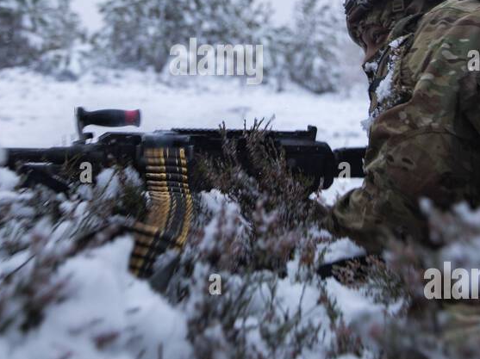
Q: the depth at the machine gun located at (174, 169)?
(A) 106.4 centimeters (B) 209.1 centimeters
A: A
